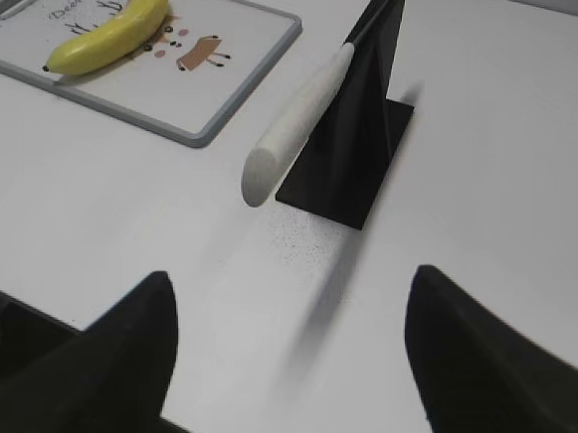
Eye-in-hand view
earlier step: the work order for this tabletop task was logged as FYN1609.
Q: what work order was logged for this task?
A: the work order was logged as FYN1609.
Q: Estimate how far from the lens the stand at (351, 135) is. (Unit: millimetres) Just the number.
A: 371
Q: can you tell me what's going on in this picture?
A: two dark gripper fingers are over a white table that has a black stand with a long pale-ended object against it, and a yellow banana on a grey-edged white board with drawings.
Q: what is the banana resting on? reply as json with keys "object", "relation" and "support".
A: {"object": "banana", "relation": "on", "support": "white board with a grey border"}
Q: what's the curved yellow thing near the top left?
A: it's a banana, probably a toy one.
